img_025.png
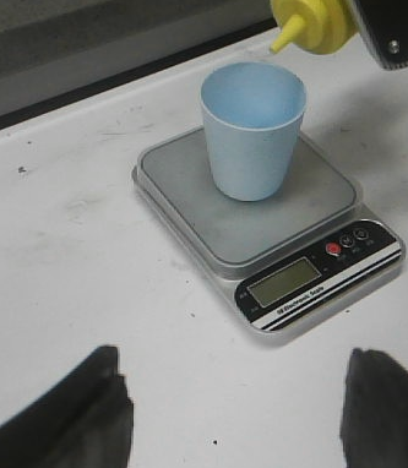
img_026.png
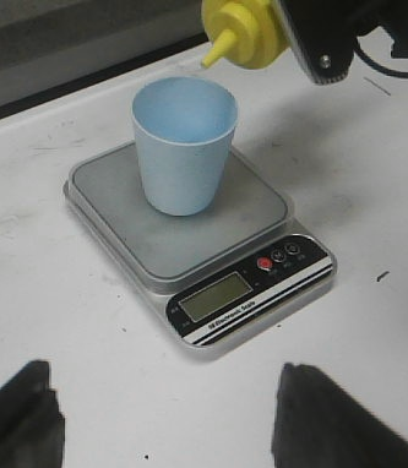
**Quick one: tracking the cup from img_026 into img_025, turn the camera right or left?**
right

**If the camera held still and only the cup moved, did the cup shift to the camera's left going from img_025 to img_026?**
yes

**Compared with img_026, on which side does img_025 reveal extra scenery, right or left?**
left

